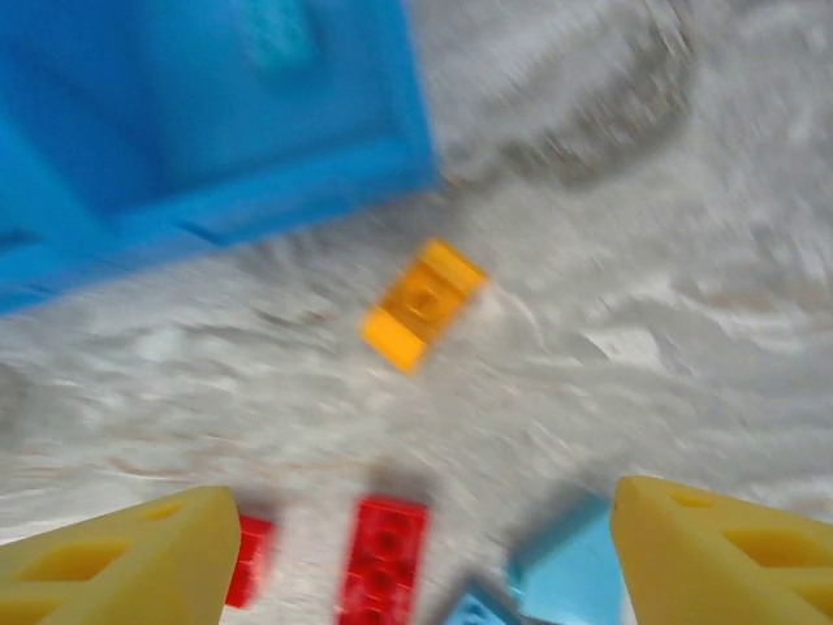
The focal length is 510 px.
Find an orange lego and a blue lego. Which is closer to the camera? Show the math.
Orange lego: at (423, 302), depth ≈ 23.2 cm
Blue lego: at (565, 576), depth ≈ 19.8 cm
Compare the depths: 19.8 < 23.2
Answer: blue lego
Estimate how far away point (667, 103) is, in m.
0.261
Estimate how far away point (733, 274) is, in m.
0.243
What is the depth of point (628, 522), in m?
0.088
